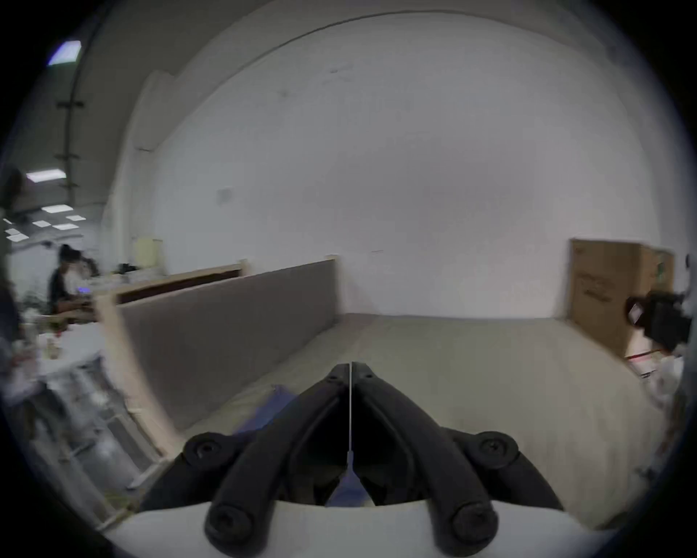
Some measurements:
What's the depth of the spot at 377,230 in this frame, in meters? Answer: The spot at 377,230 sits about 1.187 m away.
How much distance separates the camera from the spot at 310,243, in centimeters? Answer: Roughly 135.8 cm from the viewpoint.
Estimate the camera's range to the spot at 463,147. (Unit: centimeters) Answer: 90.5 cm, roughly.
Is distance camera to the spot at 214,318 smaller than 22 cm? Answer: No.
